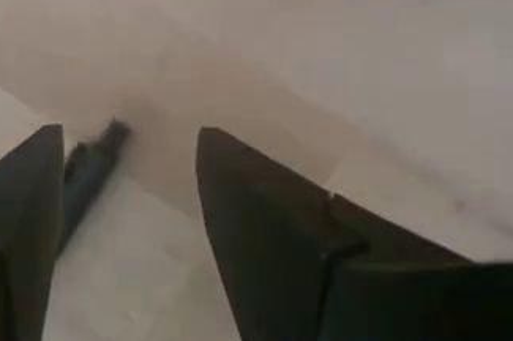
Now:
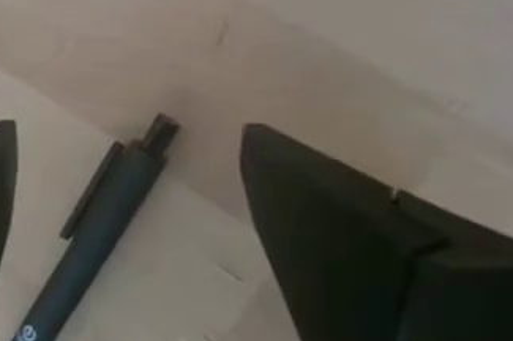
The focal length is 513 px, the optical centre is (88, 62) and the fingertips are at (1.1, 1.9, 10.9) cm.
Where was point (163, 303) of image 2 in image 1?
[116, 280]
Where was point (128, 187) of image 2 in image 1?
[87, 180]
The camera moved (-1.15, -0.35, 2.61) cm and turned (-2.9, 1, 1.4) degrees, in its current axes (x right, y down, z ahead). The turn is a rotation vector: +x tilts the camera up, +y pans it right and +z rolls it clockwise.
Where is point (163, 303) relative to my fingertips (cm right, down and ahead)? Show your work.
Match in image 1: (116, 280)
Lens distortion: small
Corrected for the turn = (116, 280) rotated by (2.9, -1, -1.4) degrees = (111, 249)
Shift in y = 249 - 303 = -54 px
Pixels from centre = 249 - 62 = 187 px
Depth = (focal length × move down - pixels from centre × move ahead) / shift = (513 × (-0.35) - 187 × 2.61) / (-54) = (-179.55 - 488.07) / (-54) = -667.62 / (-54) = 12.4 cm
Right of the camera = (x - centre x) × depth / focal length = (163 - 88) × 12.4 / 513 = 1.8 cm
Down from the camera = (y - centre y) × depth / focal length = (303 - 62) × 12.4 / 513 = 5.8 cm
From the fingertips = (right, down, depth) - fingertips = (1.8, 5.8, 12.4) - (1.1, 1.9, 10.9) = (0.7, 3.9, 1.5) cm
Would closing now pinch that exact spot? no
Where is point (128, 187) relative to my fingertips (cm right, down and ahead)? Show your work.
Match in image 1: (87, 180)
Lens distortion: small
Corrected for the turn = (87, 180) rotated by (2.9, -1, -1.4) degrees = (81, 153)
Shift in x = 81 - 128 = -47 px
Pixels from centre = 81 - 88 = -7 px
Depth = (focal length × move right - pixels from centre × move ahead) / shift = (513 × (-1.15) - (-7) × 2.61) / (-47) = (-589.95 - (-18.27)) / (-47) = -571.68 / (-47) = 12.2 cm
Right of the camera = (x - centre x) × depth / focal length = (128 - 88) × 12.2 / 513 = 1.0 cm
Down from the camera = (y - centre y) × depth / focal length = (187 - 62) × 12.2 / 513 = 3.0 cm
From the fingertips = (right, down, depth) - fingertips = (1.0, 3.0, 12.2) - (1.1, 1.9, 10.9) = (-0.1, 1.1, 1.3) cm
Would closing now pinch that exact spot? maybe
